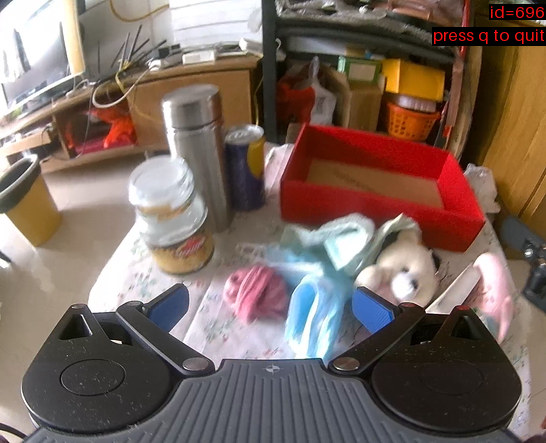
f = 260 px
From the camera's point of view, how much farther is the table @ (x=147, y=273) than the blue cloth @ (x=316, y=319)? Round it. 3 inches.
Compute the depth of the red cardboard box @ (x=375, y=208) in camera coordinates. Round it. 11 inches.
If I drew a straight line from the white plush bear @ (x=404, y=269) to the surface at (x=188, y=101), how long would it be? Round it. 10 inches.
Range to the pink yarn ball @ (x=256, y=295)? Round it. 9 inches.
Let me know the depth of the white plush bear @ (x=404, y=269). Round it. 9 inches.
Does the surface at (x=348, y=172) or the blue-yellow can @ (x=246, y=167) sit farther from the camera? The surface at (x=348, y=172).
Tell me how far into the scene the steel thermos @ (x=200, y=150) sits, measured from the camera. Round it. 10 inches.
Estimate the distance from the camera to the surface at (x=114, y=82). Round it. 24 inches.
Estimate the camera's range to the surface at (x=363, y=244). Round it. 9 inches.
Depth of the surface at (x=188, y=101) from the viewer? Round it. 8 inches.
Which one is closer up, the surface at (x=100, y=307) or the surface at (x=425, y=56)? The surface at (x=100, y=307).
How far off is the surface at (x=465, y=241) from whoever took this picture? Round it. 11 inches.
